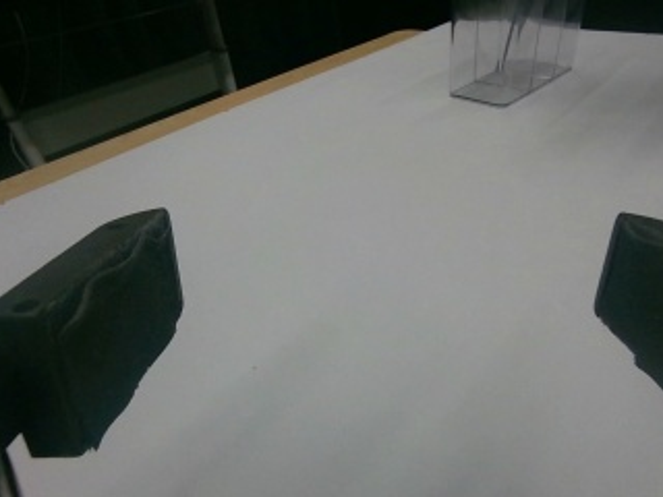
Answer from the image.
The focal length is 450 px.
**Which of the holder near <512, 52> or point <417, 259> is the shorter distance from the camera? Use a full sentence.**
In this photo, of the holder near <512, 52> and point <417, 259>, the one closer to the camera is point <417, 259>.

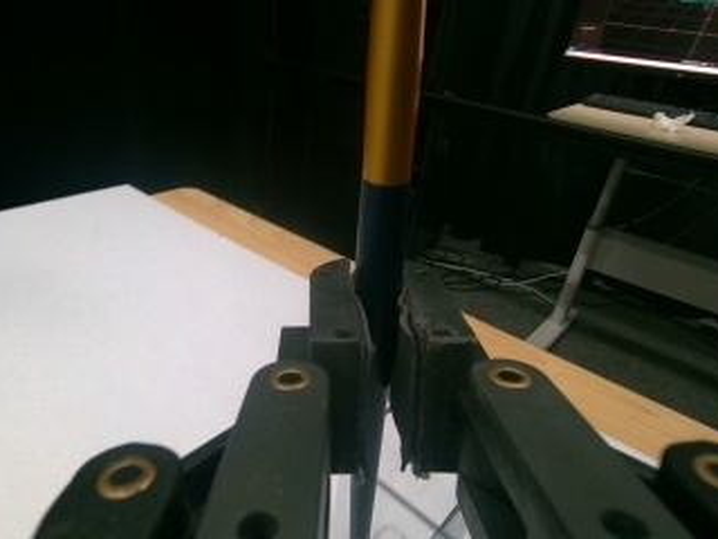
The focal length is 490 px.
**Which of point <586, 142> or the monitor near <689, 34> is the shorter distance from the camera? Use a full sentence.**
In this photo, of point <586, 142> and the monitor near <689, 34>, the one closer to the camera is point <586, 142>.

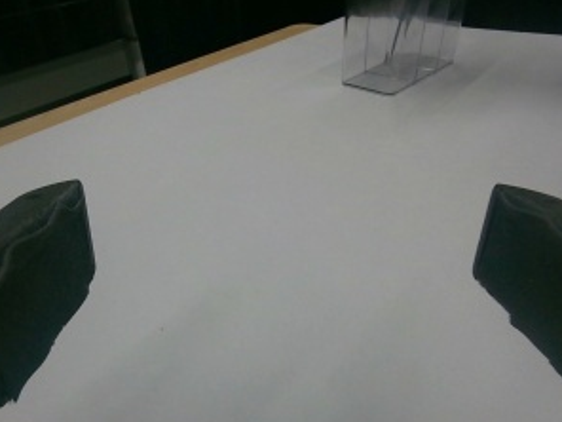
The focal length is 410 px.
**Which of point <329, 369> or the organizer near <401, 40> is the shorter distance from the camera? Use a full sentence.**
In this photo, of point <329, 369> and the organizer near <401, 40>, the one closer to the camera is point <329, 369>.

